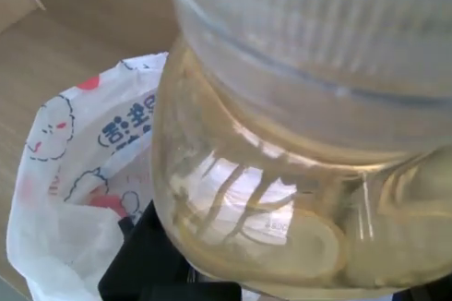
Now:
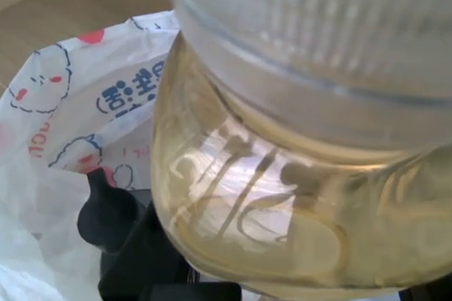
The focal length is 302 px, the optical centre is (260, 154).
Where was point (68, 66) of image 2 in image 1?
[71, 113]
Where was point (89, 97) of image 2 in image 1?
[91, 135]
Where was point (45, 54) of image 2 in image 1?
[51, 105]
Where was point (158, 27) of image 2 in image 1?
[146, 66]
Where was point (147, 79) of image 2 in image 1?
[140, 112]
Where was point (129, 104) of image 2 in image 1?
[127, 136]
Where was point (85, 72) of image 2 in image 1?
[86, 115]
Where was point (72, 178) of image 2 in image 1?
[87, 211]
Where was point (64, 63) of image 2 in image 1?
[67, 110]
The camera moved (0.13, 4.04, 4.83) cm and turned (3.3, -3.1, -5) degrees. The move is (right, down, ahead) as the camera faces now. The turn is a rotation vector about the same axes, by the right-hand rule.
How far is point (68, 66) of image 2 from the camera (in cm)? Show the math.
In image 1: (71, 113)
Lens distortion: small
Without the rotation = (71, 113) rotated by (-3.3, 3.1, 5) degrees = (98, 117)
Parallax in y = 117 - 66 = 51 px
Pixels from centre = 117 - 154 = -37 px
Depth = (focal length * move down - pixels from centre * move ahead) / parallax = (302 * 4.04 - (-37) * 4.83) / 51 = (1220.08 - (-178.71)) / 51 = 1398.79 / 51 = 27.4 cm
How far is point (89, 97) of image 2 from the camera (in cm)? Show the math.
In image 1: (91, 135)
Lens distortion: small
Without the rotation = (91, 135) rotated by (-3.3, 3.1, 5) degrees = (114, 139)
Parallax in y = 139 - 97 = 42 px
Pixels from centre = 139 - 154 = -15 px
Depth = (focal length * move down - pixels from centre * move ahead) / parallax = (302 * 4.04 - (-15) * 4.83) / 42 = (1220.08 - (-72.45)) / 42 = 1292.53 / 42 = 30.8 cm
